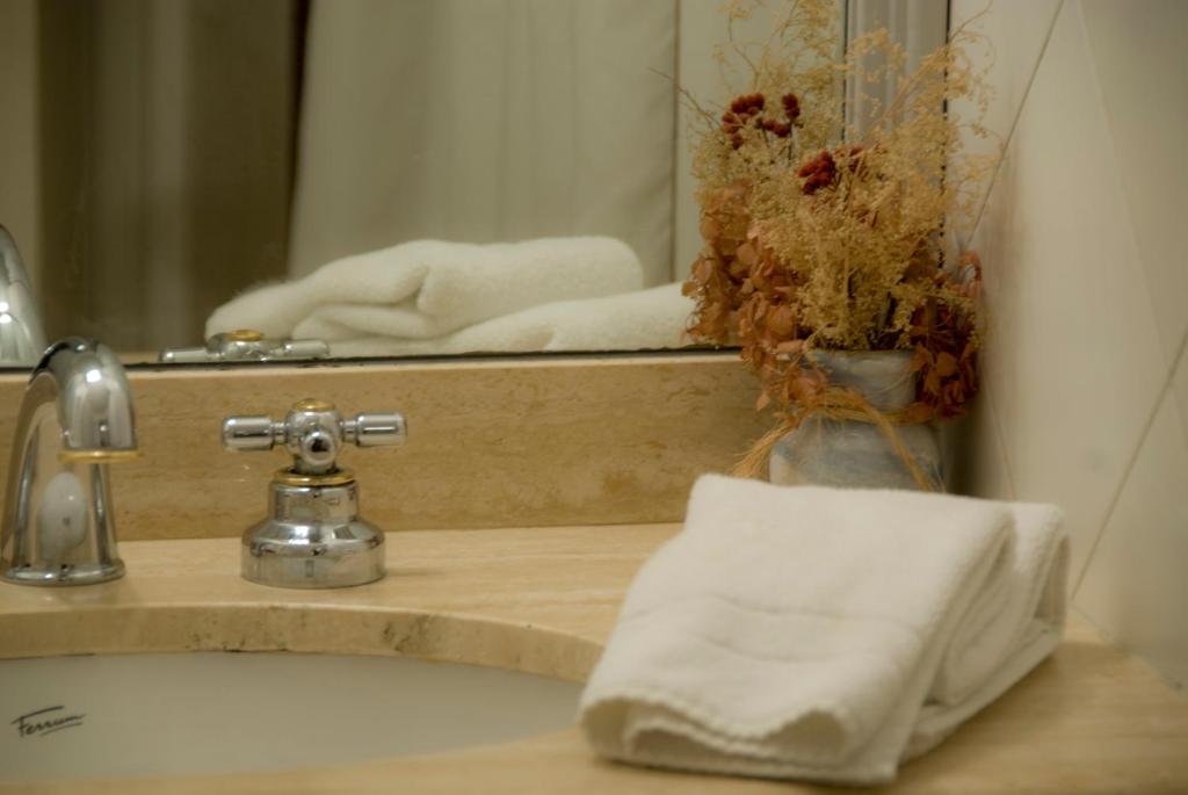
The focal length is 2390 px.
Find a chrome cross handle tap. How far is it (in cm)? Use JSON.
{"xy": [312, 497], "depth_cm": 108.3}
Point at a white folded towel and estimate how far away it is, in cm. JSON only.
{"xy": [824, 629], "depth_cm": 87.7}
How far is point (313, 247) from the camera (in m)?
1.177
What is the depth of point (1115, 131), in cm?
99.4
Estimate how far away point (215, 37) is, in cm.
115.4
